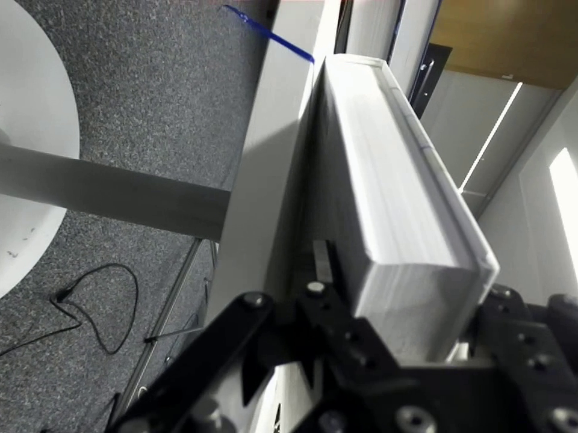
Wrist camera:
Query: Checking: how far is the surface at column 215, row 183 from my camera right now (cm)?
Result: 253.2 centimeters
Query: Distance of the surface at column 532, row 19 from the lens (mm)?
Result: 3619 millimeters
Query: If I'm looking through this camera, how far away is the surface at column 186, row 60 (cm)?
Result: 178.4 centimeters
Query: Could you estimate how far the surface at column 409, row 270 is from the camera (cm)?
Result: 11.1 centimeters
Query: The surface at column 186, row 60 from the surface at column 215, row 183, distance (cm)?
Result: 88.4 centimeters
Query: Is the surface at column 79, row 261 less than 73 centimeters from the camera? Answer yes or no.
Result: no
